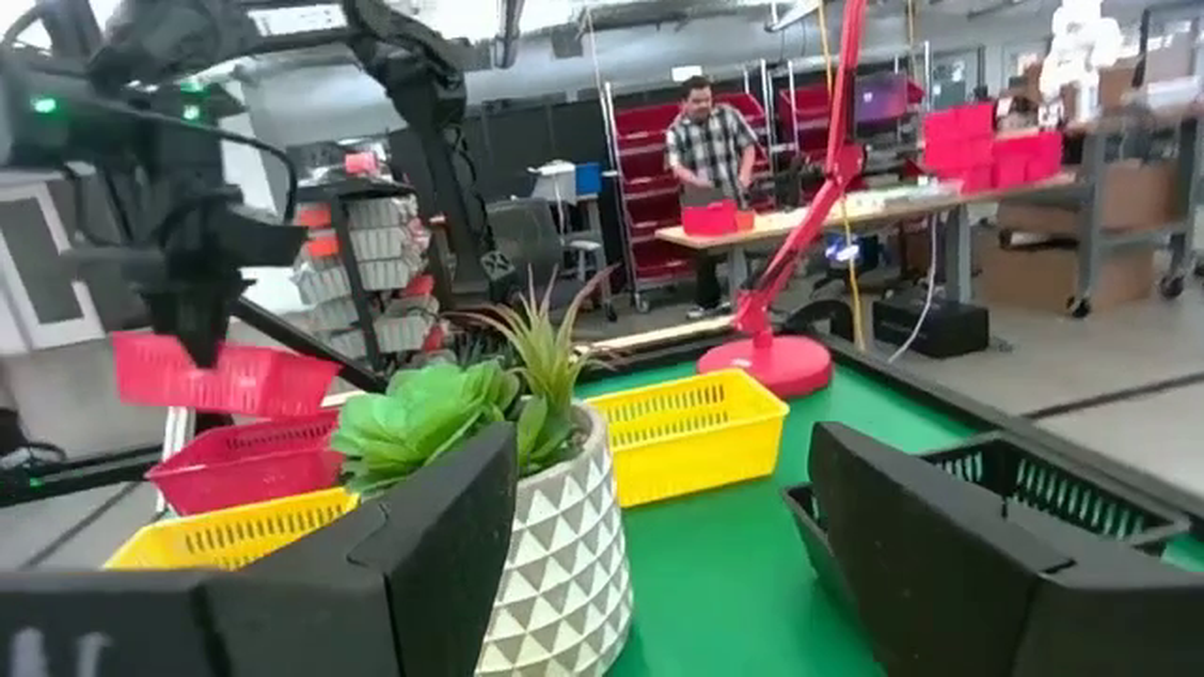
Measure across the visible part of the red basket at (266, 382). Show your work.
True size ≈ 5.8 cm
Edges: (219, 410), (226, 345)
Apparent size = √((226 - 219)² + (410 - 345)²) = 65 px
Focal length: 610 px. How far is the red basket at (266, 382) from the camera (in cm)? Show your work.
Depth = focal length · true size / apparent size = 610 · 5.8 / 65 = 54.4 cm
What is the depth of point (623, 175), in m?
4.786
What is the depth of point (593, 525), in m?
0.301
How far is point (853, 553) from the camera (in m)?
0.090
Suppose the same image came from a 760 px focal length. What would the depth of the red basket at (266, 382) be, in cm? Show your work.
Depth = focal length · true size / apparent size = 760 · 5.8 / 65 = 67.8 cm
